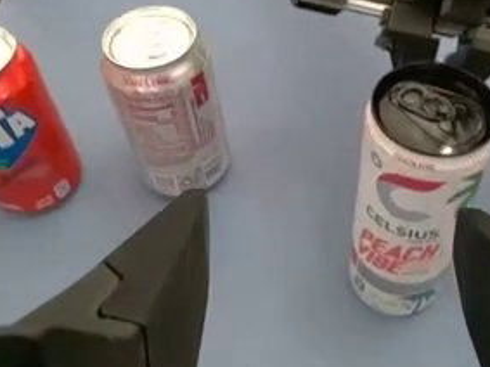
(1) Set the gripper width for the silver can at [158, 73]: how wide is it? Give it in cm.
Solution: 6.0
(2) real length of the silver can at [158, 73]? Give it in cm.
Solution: 12.8
